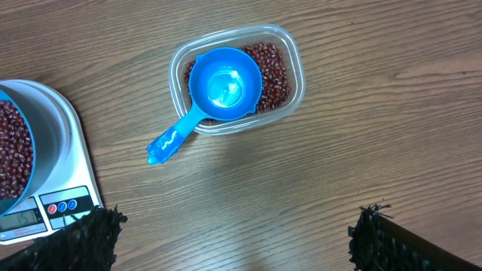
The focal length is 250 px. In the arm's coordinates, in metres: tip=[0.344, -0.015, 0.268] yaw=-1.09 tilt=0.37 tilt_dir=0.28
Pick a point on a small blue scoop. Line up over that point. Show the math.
Small blue scoop: at (224, 80)
Spot straight below the gripper: (225, 145)
Error right in the picture ≈ -0.002 m
Error up in the picture ≈ 0.090 m
Picture right, in the arm's axes = (cos(yaw), sin(yaw)) = (cos(-1.09), sin(-1.09)) = (0.462, -0.887)
Picture up, in the arm's axes = (-sin(yaw), cos(yaw)) = (0.887, 0.462)
Move = error right · picture right + error up · picture up = -0.002 · (0.462, -0.887) + 0.090 · (0.887, 0.462) = (0.079, 0.043) m
Goal = tip + move = (0.344, -0.015) + (0.079, 0.043) = (0.423, 0.028) m
Length of the move = √(0.079² + 0.043²) = 0.090 m
Lined up to begin with (within 0.02 m)? 0.090 ≥ 0.02, so no
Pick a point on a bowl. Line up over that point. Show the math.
Bowl: at (235, 38)
Spot straight below the gripper: (225, 145)
Error right in the picture ≈ 0.010 m
Error up in the picture ≈ 0.140 m
Picture right, in the arm's axes = (cos(yaw), sin(yaw)) = (cos(-1.09), sin(-1.09)) = (0.462, -0.887)
Picture up, in the arm's axes = (-sin(yaw), cos(yaw)) = (0.887, 0.462)
Move = error right · picture right + error up · picture up = 0.010 · (0.462, -0.887) + 0.140 · (0.887, 0.462) = (0.129, 0.056) m
Goal = tip + move = (0.344, -0.015) + (0.129, 0.056) = (0.473, 0.041) m
Length of the move = √(0.129² + 0.056²) = 0.141 m
Lined up to begin with (within 0.02 m)? 0.141 ≥ 0.02, so no
